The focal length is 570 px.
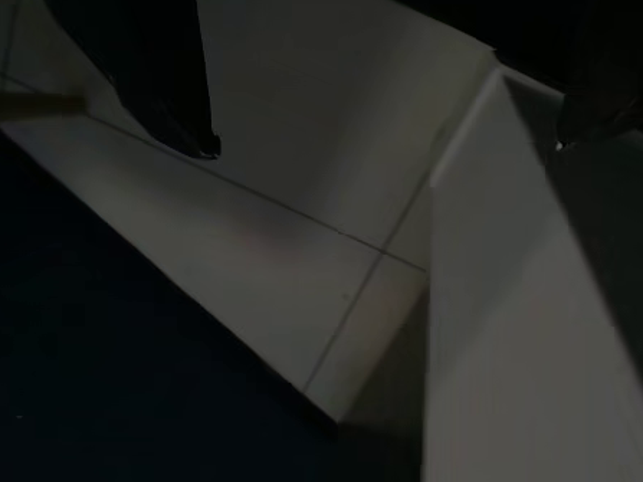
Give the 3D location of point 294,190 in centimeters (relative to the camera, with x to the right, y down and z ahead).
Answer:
(-3.6, -7.0, 80.4)

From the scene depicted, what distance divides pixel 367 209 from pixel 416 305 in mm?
152

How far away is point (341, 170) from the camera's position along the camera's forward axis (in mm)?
787

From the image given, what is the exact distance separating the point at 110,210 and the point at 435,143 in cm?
47.9

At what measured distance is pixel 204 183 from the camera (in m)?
0.811

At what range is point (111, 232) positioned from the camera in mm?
883

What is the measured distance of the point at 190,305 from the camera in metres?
0.903

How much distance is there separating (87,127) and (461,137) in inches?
19.91

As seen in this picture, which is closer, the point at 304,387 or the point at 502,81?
the point at 502,81

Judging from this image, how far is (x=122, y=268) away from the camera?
889mm

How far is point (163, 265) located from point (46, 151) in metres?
0.232

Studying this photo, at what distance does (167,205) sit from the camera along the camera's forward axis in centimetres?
84.0

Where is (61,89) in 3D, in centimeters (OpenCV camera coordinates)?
(-35.5, -20.7, 80.5)

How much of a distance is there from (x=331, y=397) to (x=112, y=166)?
0.475 metres

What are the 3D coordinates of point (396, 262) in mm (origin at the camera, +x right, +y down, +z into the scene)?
(105, 29, 814)

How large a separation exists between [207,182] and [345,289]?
0.245 m

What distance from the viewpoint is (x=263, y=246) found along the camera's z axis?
0.832m

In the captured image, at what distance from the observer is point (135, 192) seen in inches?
33.22

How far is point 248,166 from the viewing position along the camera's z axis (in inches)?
31.36
